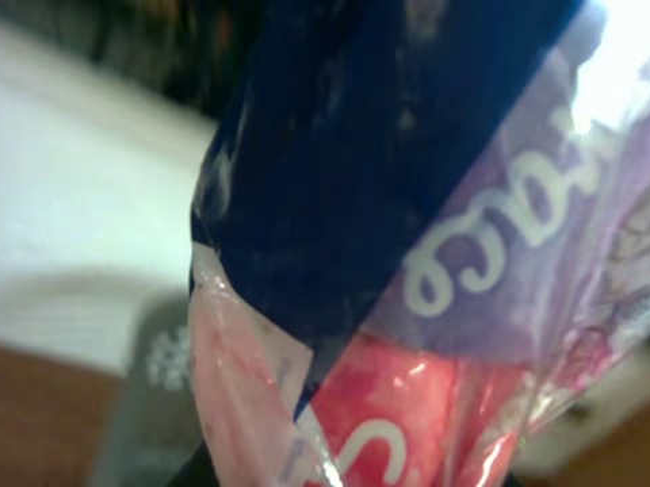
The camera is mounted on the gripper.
**Question:** How far is the point at (x=113, y=169) located from the point at (x=8, y=254) (mm)? Roughly is fine. Digits only.
**Answer:** 178

**Question:** Estimate, in the real 3D scene, the distance from the point at (x=12, y=420) to the point at (x=39, y=341). Measure in mm. Roughly is fine. Digits only.
**Answer:** 105

**Question:** How far off is the point at (x=39, y=341) from whoever took this picture (mm)? Roughly is fine. Digits only.
**Answer:** 614

**Question:** Camera-to-point at (x=16, y=298) range (mm)? Roughly is fine. Digits only.
**Answer:** 570

